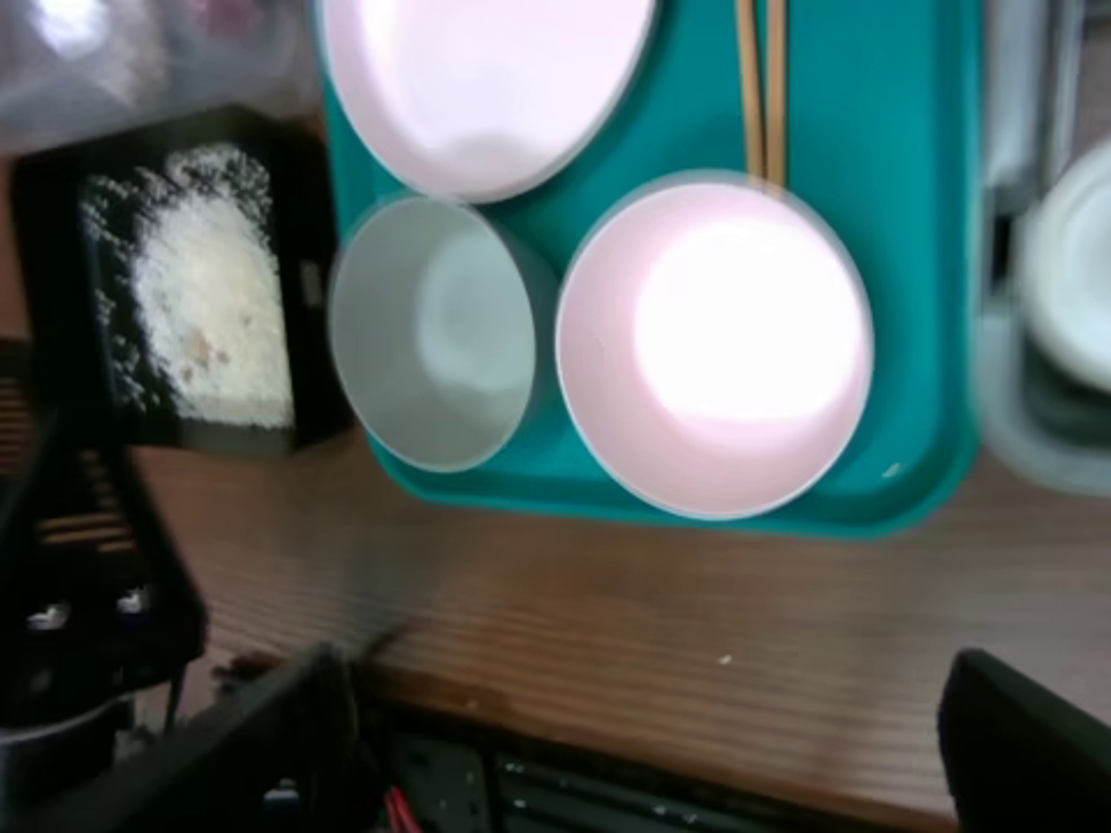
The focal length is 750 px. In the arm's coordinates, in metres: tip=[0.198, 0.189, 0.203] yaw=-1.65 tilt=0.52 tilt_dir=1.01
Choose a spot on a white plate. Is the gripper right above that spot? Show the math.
White plate: at (477, 82)
Going straight down, the gripper lands at: (903, 410)
Offset right in the image ≈ -0.198 m
Offset up in the image ≈ 0.136 m
Image right, in the arm's axes = (cos(yaw), sin(yaw)) = (cos(-1.65), sin(-1.65)) = (-0.079, -0.997)
Image up, in the arm's axes = (-sin(yaw), cos(yaw)) = (0.997, -0.079)
Move = offset right · image right + offset up · image up = -0.198 · (-0.079, -0.997) + 0.136 · (0.997, -0.079) = (0.151, 0.187) m
Target = tip + move = (0.198, 0.189) + (0.151, 0.187) = (0.349, 0.376) m
Length of the move = √(0.151² + 0.187²) = 0.240 m
Lined up (within 0.02 m)? 0.240 ≥ 0.02, so no
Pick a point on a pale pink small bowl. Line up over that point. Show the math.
Pale pink small bowl: at (714, 313)
Going straight down, the gripper lands at: (903, 410)
Offset right in the image ≈ -0.074 m
Offset up in the image ≈ 0.034 m
Image right, in the arm's axes = (cos(yaw), sin(yaw)) = (cos(-1.65), sin(-1.65)) = (-0.079, -0.997)
Image up, in the arm's axes = (-sin(yaw), cos(yaw)) = (0.997, -0.079)
Move = offset right · image right + offset up · image up = -0.074 · (-0.079, -0.997) + 0.034 · (0.997, -0.079) = (0.040, 0.071) m
Target = tip + move = (0.198, 0.189) + (0.040, 0.071) = (0.238, 0.260) m
Length of the move = √(0.040² + 0.071²) = 0.081 m
Lined up before the move (within 0.02 m)? 0.081 ≥ 0.02, so no
